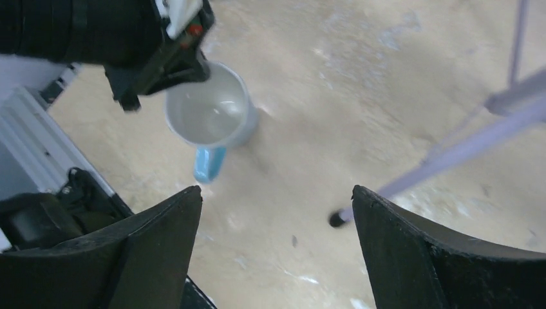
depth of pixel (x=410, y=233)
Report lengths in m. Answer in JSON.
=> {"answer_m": 0.087}
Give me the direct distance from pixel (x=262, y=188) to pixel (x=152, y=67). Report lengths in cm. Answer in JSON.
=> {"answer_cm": 23.0}
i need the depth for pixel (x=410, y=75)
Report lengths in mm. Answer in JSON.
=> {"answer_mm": 352}
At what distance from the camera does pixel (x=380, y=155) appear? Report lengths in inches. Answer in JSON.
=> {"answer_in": 13.8}
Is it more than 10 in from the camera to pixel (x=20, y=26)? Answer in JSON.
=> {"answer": false}
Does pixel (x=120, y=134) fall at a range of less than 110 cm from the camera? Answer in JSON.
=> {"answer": true}
